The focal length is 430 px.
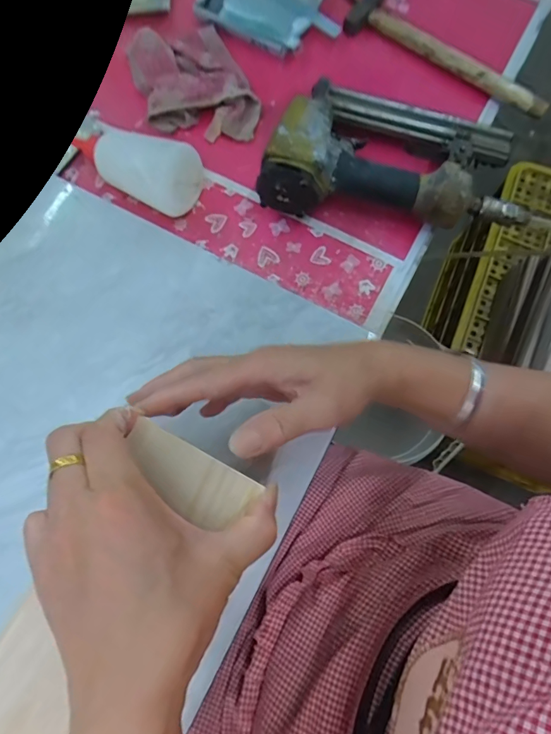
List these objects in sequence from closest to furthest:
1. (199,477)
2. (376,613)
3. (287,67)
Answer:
(199,477)
(376,613)
(287,67)

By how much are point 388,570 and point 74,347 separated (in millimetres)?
349

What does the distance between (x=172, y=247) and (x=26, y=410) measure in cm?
19.5

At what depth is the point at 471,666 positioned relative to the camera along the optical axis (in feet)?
0.63

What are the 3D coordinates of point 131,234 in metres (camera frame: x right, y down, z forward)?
(-0.139, -0.128, 0.413)

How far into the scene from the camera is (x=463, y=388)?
0.963ft

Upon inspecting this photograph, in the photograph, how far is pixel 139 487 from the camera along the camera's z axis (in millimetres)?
206

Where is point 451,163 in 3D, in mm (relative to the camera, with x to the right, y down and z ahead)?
(172, -200, 420)

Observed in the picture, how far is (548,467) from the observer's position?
294mm

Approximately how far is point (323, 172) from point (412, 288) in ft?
2.64

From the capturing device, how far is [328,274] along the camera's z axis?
1.380 ft

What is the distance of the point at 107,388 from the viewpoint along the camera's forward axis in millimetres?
378

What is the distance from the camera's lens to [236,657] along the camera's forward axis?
427mm

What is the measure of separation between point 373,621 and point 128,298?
34.9 centimetres

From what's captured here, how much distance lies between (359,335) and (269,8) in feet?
1.44

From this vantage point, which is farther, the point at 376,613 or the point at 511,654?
the point at 376,613

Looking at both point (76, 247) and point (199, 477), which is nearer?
point (199, 477)

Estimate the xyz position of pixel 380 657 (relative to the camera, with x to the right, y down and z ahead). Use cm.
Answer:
(8.1, 22.4, 33.0)

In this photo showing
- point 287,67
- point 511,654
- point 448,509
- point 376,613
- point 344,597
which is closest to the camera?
point 511,654

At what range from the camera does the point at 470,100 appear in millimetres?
506

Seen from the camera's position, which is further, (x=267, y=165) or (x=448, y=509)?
(x=448, y=509)

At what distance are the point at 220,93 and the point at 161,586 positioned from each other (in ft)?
1.58

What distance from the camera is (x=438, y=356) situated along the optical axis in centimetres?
30.1
